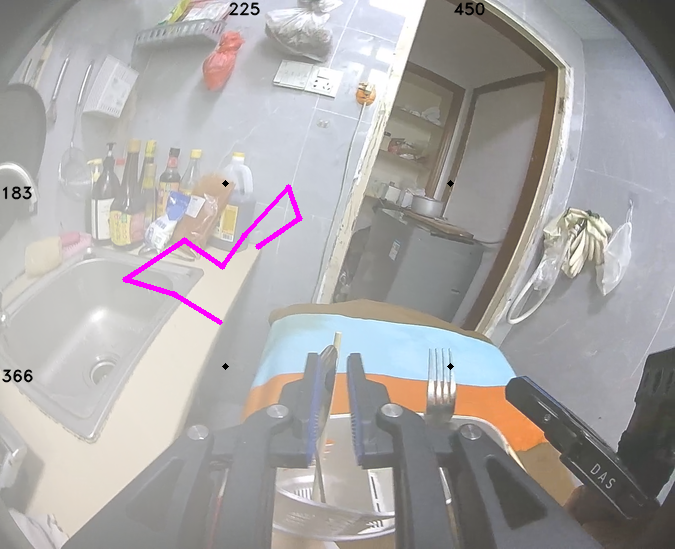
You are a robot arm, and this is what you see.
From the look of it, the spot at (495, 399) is thirty-eight centimetres from the camera.
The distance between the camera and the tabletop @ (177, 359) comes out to twenty-nine centimetres.
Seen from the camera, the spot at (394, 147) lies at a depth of one hundred seventy-six centimetres.
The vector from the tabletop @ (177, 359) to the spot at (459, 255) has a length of one hundred twenty-eight centimetres.
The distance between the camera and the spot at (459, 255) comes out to one hundred twenty-one centimetres.
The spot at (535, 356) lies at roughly seventy-eight centimetres from the camera.
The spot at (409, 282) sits one hundred twenty-four centimetres from the camera.
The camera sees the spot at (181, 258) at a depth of fifty-two centimetres.
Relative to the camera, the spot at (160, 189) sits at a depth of fifty-four centimetres.
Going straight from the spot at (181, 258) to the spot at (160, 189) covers twenty-three centimetres.
